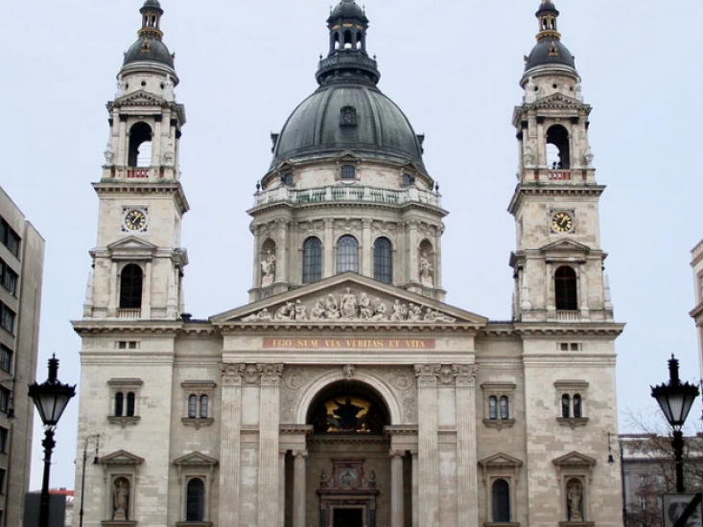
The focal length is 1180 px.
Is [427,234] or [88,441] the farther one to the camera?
[427,234]

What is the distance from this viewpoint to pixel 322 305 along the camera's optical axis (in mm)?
61078

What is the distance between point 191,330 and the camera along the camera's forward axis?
61.1 metres

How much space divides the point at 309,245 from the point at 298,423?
16872mm

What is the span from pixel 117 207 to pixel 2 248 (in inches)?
288

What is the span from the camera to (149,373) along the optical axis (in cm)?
6025

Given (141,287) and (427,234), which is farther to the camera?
(427,234)

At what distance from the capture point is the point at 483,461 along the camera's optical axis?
59.3 meters

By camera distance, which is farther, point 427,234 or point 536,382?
point 427,234

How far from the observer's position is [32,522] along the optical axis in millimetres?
22632

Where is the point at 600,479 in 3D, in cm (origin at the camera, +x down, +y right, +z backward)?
(1087, 1253, -5899)

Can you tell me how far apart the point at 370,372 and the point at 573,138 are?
17317mm

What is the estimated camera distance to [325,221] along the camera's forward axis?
7308 cm

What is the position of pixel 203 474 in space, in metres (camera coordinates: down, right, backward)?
(10.64, -7.43, -59.22)

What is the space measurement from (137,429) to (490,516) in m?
18.3

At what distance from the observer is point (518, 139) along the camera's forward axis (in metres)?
67.2

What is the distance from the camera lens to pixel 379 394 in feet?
199

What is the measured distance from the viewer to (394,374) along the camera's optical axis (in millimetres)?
60733

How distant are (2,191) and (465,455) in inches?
1150

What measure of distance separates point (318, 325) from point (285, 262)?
12.8 m

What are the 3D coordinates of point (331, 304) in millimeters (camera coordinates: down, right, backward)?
(2114, -1044, -61011)
